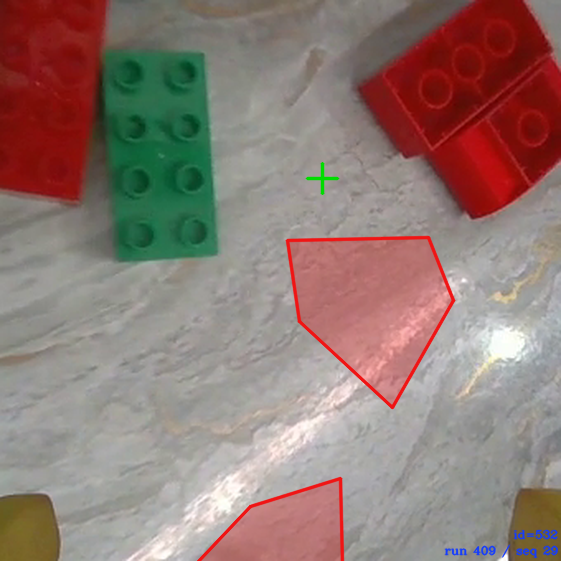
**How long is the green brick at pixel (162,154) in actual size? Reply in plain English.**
It measures roughly 6.3 centimeters.

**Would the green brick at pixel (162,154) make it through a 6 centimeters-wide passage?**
yes

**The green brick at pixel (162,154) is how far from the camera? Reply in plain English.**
19.8 centimeters, roughly.

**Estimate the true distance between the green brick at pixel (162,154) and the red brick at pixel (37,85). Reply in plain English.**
Around 4.1 centimeters, point to point.

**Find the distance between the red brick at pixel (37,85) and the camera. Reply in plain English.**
Roughly 18.7 centimeters from the viewpoint.

